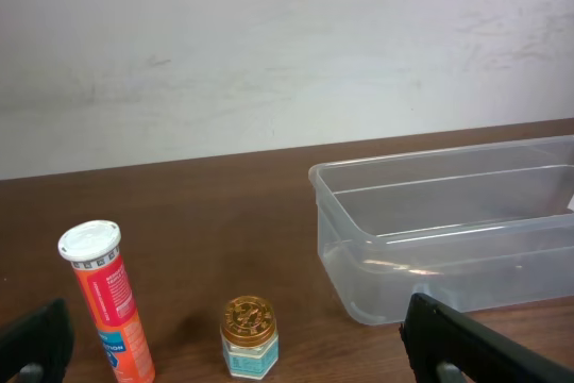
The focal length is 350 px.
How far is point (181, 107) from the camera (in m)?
0.58
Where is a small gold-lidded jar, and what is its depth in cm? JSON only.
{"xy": [248, 320], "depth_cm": 24.2}
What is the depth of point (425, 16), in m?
0.56
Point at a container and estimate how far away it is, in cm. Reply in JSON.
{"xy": [487, 253], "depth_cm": 26.8}
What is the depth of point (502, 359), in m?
0.06
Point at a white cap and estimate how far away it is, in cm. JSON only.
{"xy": [89, 239], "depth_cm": 19.7}
